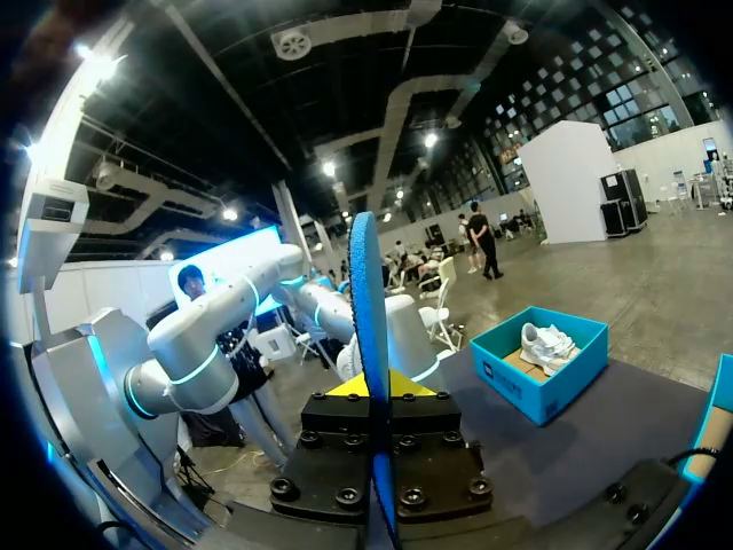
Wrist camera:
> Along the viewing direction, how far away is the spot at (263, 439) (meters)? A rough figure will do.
1.2 m
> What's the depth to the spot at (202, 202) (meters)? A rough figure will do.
4.0 m
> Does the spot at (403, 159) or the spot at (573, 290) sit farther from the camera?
the spot at (403, 159)
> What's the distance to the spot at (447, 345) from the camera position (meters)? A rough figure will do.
2.7 m
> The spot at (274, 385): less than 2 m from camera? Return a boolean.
false
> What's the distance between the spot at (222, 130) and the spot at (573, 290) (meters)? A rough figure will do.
6.1 m
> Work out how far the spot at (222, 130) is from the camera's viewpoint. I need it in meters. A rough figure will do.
3.0 m
